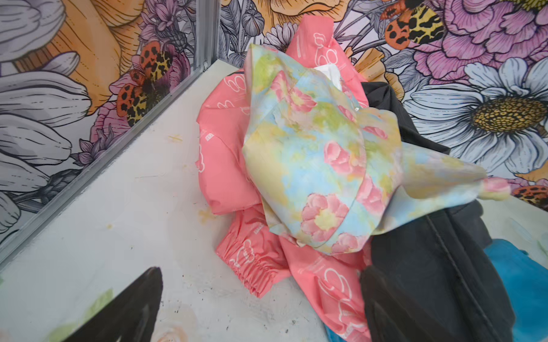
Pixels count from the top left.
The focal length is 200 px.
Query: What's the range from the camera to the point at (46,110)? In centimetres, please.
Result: Close to 21.8 cm.
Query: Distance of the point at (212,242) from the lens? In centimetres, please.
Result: It's about 26.0 cm away.
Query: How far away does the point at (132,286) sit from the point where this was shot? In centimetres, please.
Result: The camera is 7.7 cm from the point at (132,286).
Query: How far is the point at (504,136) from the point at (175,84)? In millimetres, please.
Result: Just about 714 mm.
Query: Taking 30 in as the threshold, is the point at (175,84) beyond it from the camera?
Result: no
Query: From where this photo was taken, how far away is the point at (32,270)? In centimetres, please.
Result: The point at (32,270) sits about 19.7 cm away.
